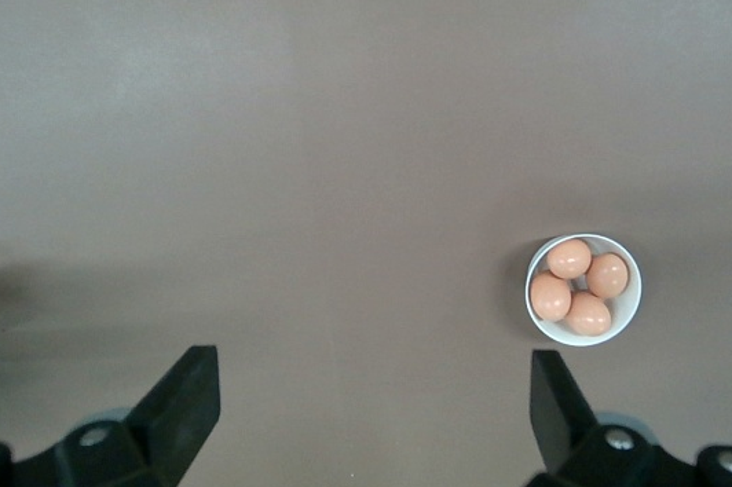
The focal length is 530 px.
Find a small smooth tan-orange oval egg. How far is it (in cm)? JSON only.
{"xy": [551, 292], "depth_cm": 53.7}
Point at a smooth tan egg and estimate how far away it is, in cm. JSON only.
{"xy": [568, 260], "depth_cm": 53.4}
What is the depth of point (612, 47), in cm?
55.4
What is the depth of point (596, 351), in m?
0.59
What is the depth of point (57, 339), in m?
0.59
